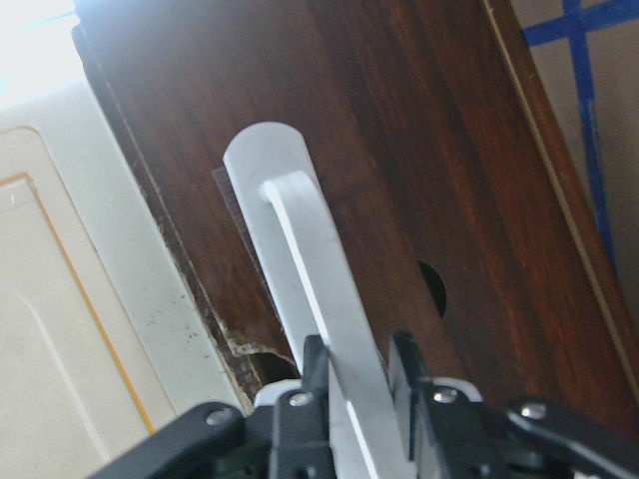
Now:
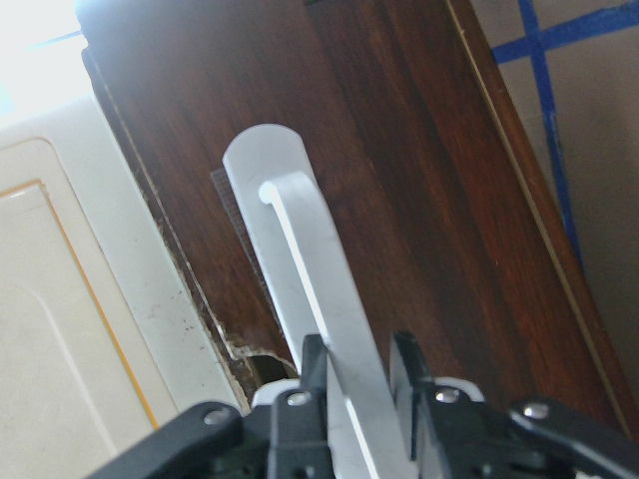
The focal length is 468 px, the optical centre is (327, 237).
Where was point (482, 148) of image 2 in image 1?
[511, 139]
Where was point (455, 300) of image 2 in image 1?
[479, 304]
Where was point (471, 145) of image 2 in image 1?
[499, 135]
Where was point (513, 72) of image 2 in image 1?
[547, 55]
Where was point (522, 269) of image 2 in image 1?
[551, 271]
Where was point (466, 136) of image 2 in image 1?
[494, 125]
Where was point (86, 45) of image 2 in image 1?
[75, 22]
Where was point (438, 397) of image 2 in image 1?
on the gripper
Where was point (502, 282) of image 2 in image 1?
[529, 285]
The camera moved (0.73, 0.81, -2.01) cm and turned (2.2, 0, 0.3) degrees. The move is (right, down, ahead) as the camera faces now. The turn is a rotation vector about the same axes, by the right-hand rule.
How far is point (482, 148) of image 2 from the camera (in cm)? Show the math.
In image 1: (511, 139)
Lens distortion: small
With the camera's turn undone = (511, 139) rotated by (-2.2, 0, -0.3) degrees = (509, 157)
Shift in x = 509 - 482 = 27 px
Pixels from centre = 509 - 327 = 182 px
Depth = (focal length · move right - pixels from centre · move ahead) / shift = (468 · 0.73 - 182 · (-2.01)) / 27 = (341.64 - (-365.82)) / 27 = 707.46 / 27 = 26.2 cm
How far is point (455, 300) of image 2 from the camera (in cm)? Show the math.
In image 1: (479, 304)
Lens distortion: small
With the camera's turn undone = (479, 304) rotated by (-2.2, 0, -0.3) degrees = (480, 322)
Shift in x = 480 - 455 = 25 px
Pixels from centre = 480 - 327 = 153 px
Depth = (focal length · move right - pixels from centre · move ahead) / shift = (468 · 0.73 - 153 · (-2.01)) / 25 = (341.64 - (-307.53)) / 25 = 649.17 / 25 = 26.0 cm
